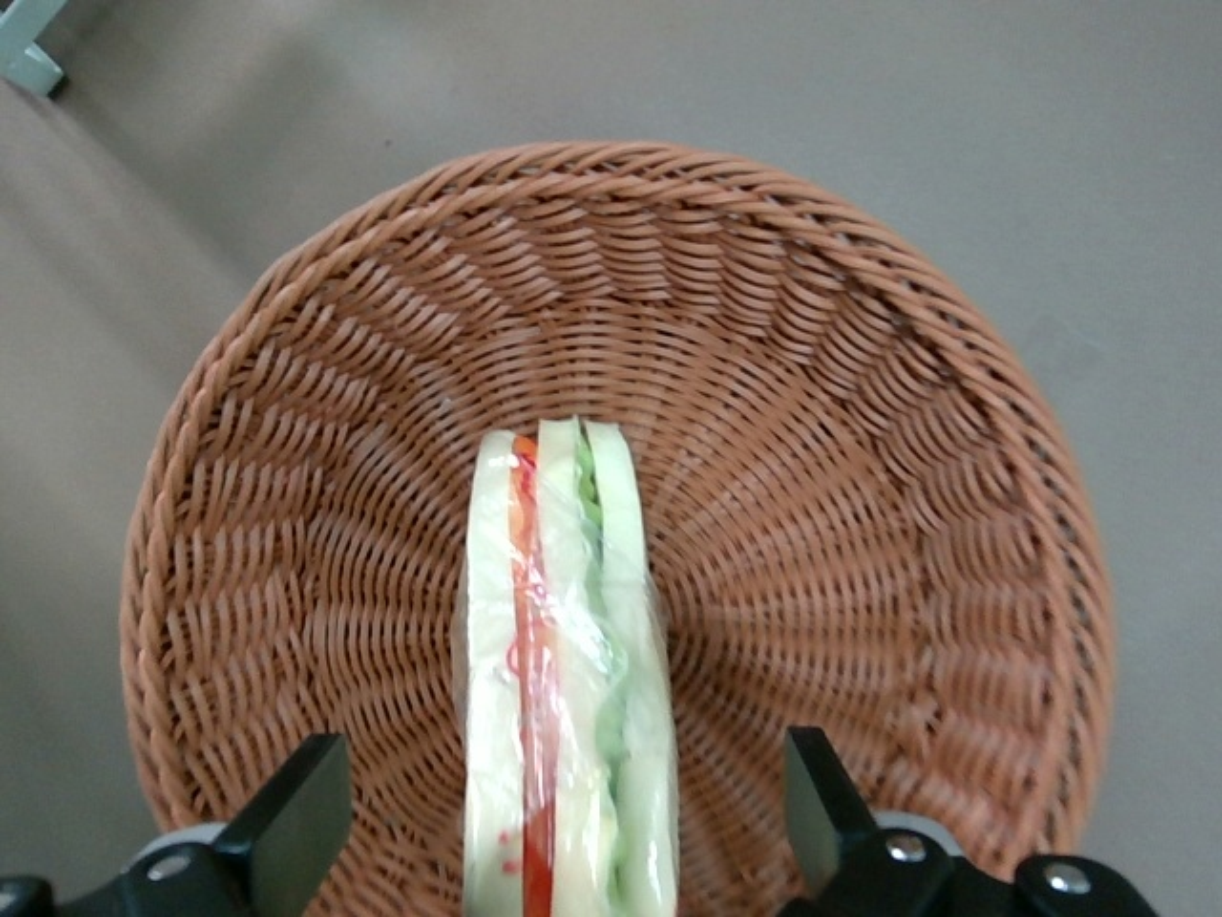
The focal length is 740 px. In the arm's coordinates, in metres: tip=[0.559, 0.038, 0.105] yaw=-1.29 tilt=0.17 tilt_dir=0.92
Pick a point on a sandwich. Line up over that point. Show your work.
Sandwich: pixel (568, 669)
Where the gripper would land: (568, 693)
Gap right in the picture ≈ -0.001 m
Gap up in the picture ≈ 0.004 m
Picture right, in the arm's axes = (cos(yaw), sin(yaw)) = (cos(-1.29), sin(-1.29)) = (0.277, -0.961)
Picture up, in the arm's axes = (-sin(yaw), cos(yaw)) = (0.961, 0.277)
Move = gap right * picture right + gap up * picture up = -0.001 * (0.277, -0.961) + 0.004 * (0.961, 0.277) = (0.004, 0.002) m
Goal = tip + move = (0.559, 0.038) + (0.004, 0.002) = (0.563, 0.040) m
Distance to move = sqrt(0.004^2 + 0.002^2) = 0.004 m
Lined up before the move (within 0.02 m)? 0.004 < 0.02, so yes
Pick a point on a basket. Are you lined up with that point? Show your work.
Basket: pixel (860, 480)
Where the gripper would land: (568, 693)
Gap right in the picture ≈ 0.086 m
Gap up in the picture ≈ 0.045 m
Picture right, in the arm's axes = (cos(yaw), sin(yaw)) = (cos(-1.29), sin(-1.29)) = (0.277, -0.961)
Picture up, in the arm's axes = (-sin(yaw), cos(yaw)) = (0.961, 0.277)
Move = gap right * picture right + gap up * picture up = 0.086 * (0.277, -0.961) + 0.045 * (0.961, 0.277) = (0.067, -0.070) m
Goal = tip + move = (0.559, 0.038) + (0.067, -0.070) = (0.626, -0.032) m
Distance to move = sqrt(0.067^2 + (-0.070)^2) = 0.097 m
Lined up (within 0.02 m)? 0.097 >= 0.02, so no
